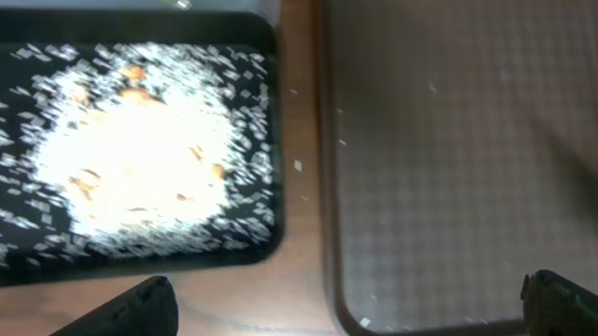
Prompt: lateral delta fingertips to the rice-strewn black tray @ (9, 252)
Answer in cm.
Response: Maybe 23.7 cm to the left.

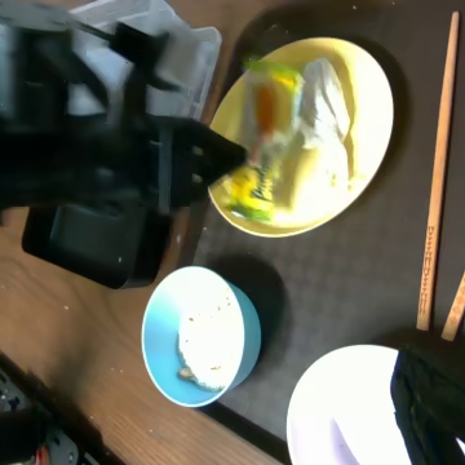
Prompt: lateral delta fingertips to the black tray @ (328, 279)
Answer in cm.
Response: Maybe 11.5 cm to the right.

